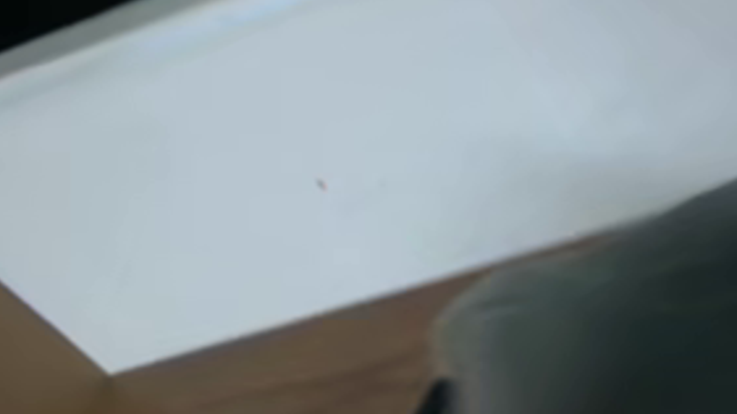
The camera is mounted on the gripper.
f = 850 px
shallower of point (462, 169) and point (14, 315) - point (462, 169)
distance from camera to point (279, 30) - 27 inches
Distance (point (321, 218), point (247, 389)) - 8 inches
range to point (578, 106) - 29 inches
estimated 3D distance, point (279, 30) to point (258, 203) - 8 inches
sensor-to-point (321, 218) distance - 33 inches
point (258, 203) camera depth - 33 inches
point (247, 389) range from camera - 36 inches
